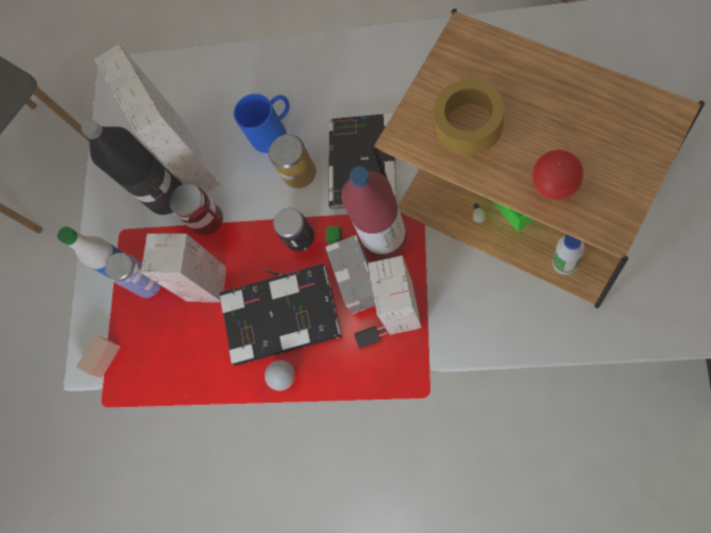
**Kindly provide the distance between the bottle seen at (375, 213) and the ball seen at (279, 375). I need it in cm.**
36.8

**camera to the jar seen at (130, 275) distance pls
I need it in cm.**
137.2

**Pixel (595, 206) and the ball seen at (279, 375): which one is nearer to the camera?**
pixel (595, 206)

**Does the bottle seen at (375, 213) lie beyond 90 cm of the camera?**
yes

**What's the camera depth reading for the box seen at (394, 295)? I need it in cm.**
122.0

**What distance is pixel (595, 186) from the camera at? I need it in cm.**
108.2

